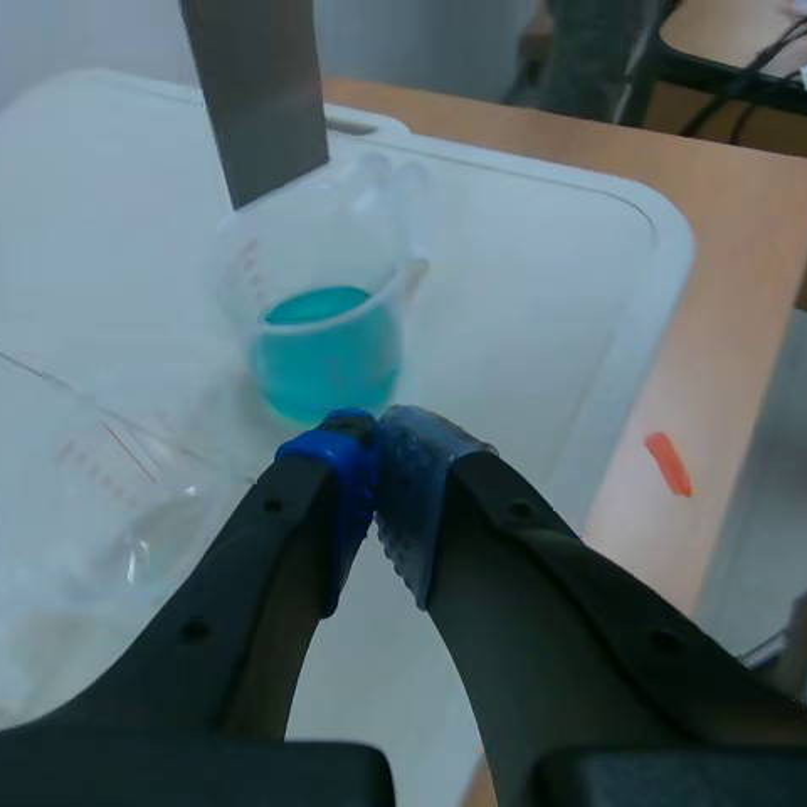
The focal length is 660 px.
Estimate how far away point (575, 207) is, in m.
0.392
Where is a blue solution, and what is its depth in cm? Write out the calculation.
Location: (338, 365)
Edge pixels: (252, 368), (399, 339)
Span in pixels = sqrt((399 - 252)**2 + (368 - 339)**2) = 150 px
True span ~ 7.3 cm
Depth = focal length * true span / span in pixels = 660 * 7.3 / 150 = 32.1 cm
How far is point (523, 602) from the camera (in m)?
0.083
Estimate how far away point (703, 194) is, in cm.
68.1
